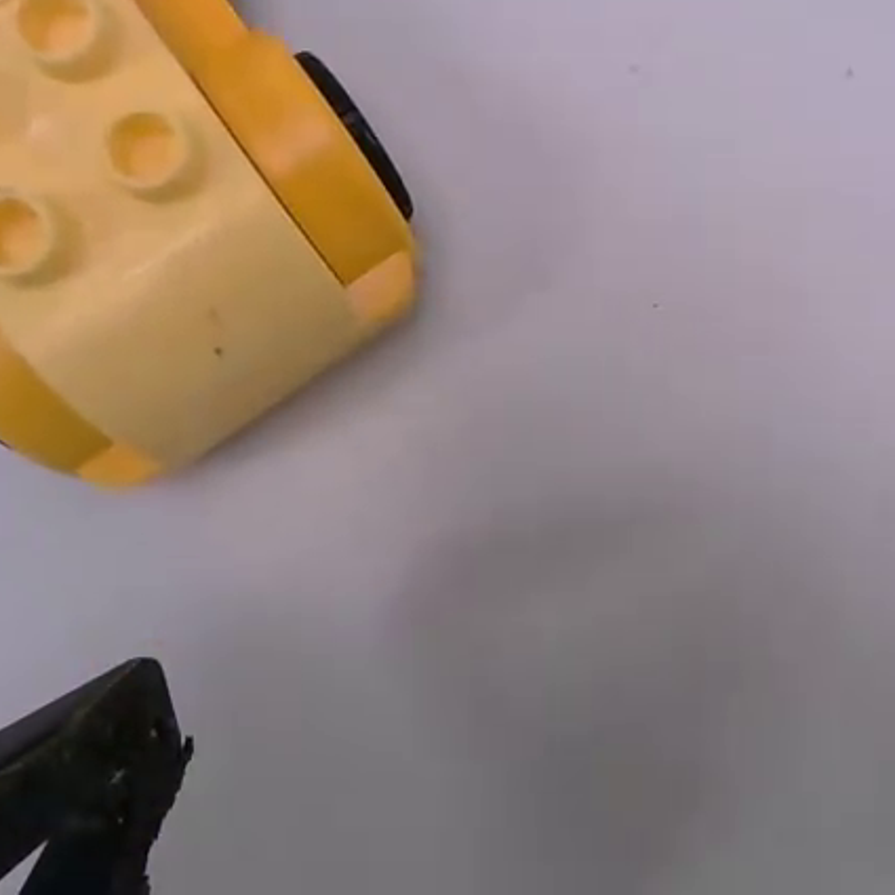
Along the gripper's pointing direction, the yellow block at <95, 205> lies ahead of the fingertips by 2 centimetres.
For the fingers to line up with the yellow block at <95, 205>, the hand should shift 5 centimetres left.
